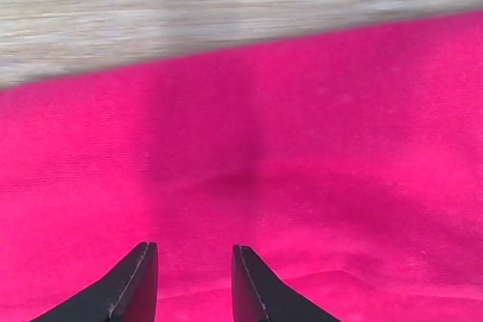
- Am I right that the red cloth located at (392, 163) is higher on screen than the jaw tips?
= yes
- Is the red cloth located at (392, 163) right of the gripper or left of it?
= right
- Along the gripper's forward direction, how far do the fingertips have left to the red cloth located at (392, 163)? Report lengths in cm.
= 3.5
